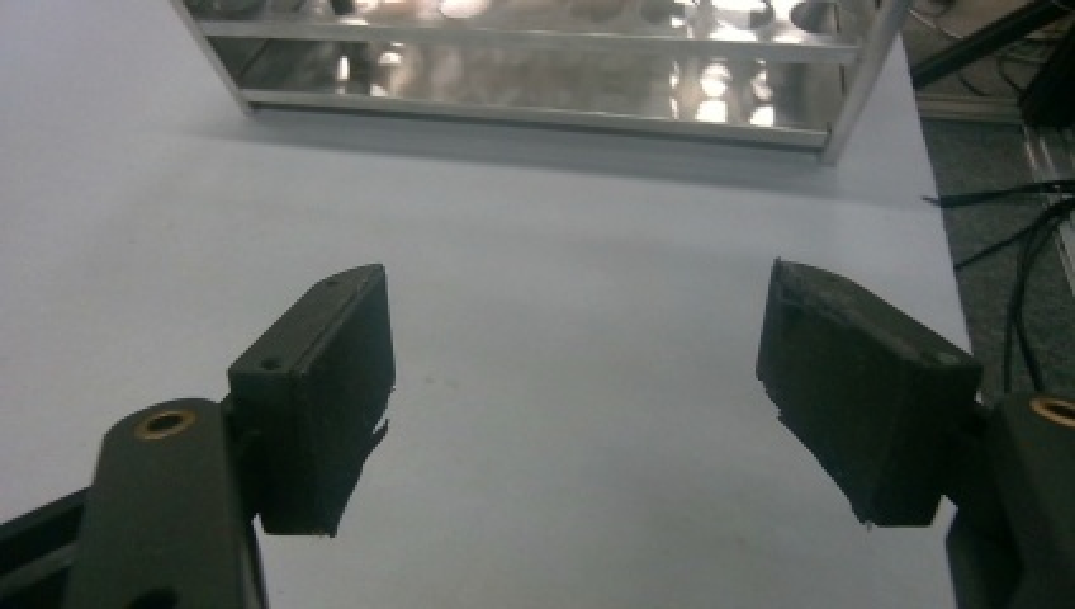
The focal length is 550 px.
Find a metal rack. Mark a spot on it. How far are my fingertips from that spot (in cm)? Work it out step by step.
Where the fingertips would meet: at (580, 336), depth ≈ 11.2 cm
Metal rack: at (417, 59), depth ≈ 22.2 cm
Ahead = object depth − fingertip depth = 22.2 − 11.2 = 11.0 cm
Right of the fingertips ≈ -5.7 cm
Down from the fingertips ≈ -10.5 cm
Straight-line distance = √(ahead² + right² + down²) = √(11.0² + (-5.7)² + (-10.5)²) = 16.2 cm
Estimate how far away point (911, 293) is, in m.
0.16
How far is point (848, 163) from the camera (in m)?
0.19
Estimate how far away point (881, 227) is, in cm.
17.2
